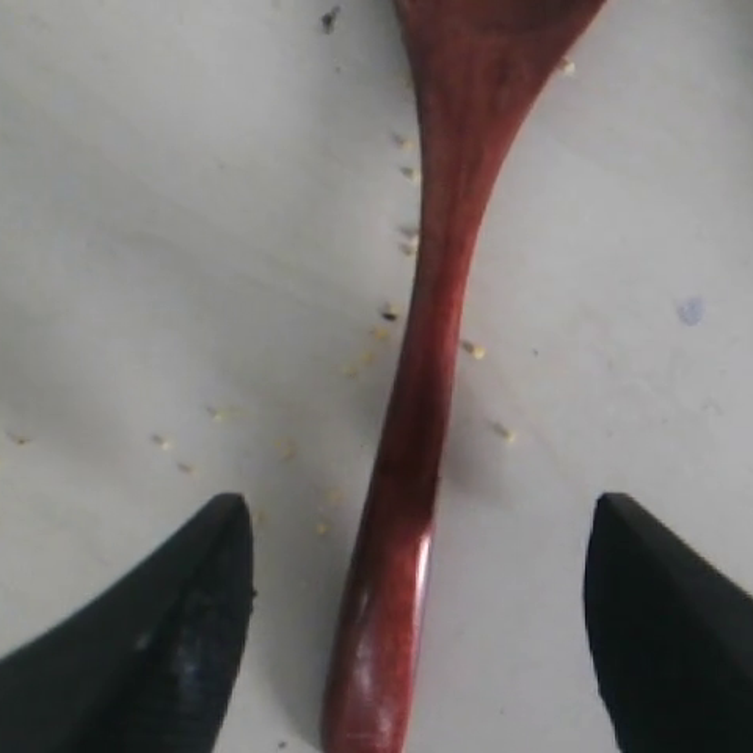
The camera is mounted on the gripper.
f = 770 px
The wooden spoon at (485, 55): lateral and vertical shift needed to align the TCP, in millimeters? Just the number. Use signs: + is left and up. [-10, 72]
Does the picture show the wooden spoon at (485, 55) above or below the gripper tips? above
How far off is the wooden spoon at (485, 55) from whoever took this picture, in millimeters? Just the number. 120
